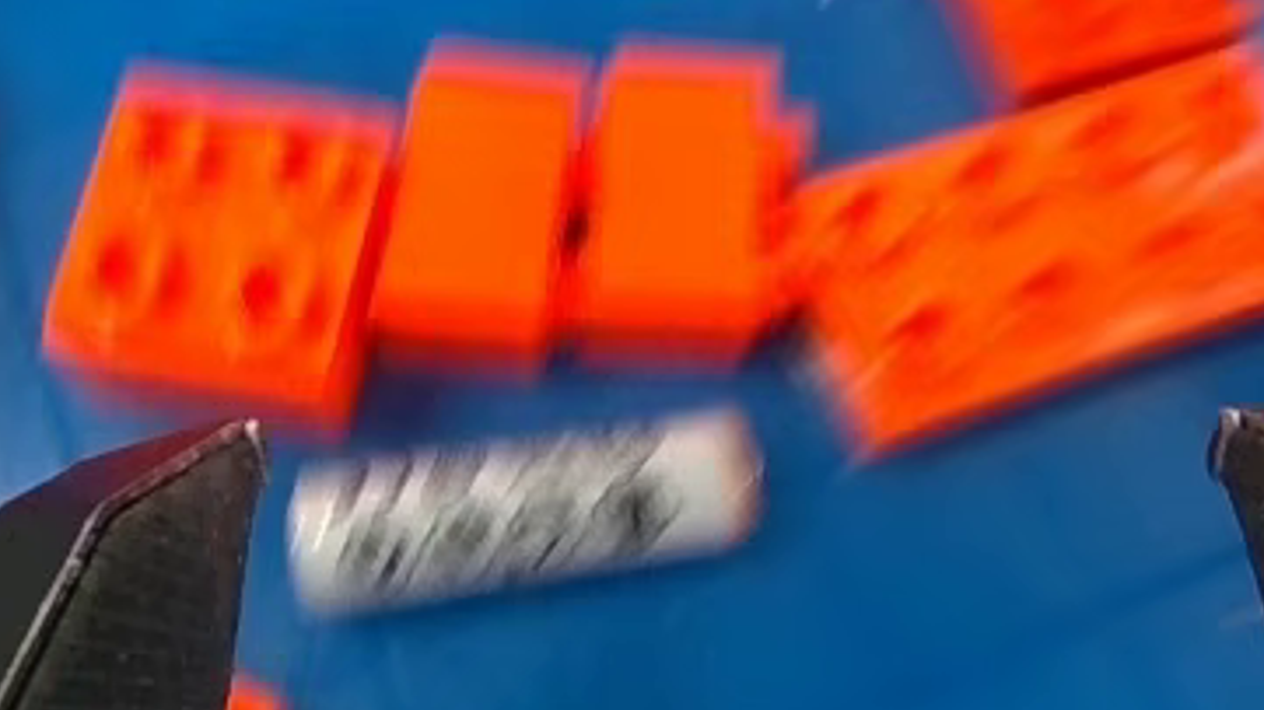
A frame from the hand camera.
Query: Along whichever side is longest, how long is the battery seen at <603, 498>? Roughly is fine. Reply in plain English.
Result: From one end to the other, the battery seen at <603, 498> is roughly 5 centimetres.
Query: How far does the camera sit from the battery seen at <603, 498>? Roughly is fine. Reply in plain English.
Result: The estimated depth of the battery seen at <603, 498> from the camera is 15 centimetres.
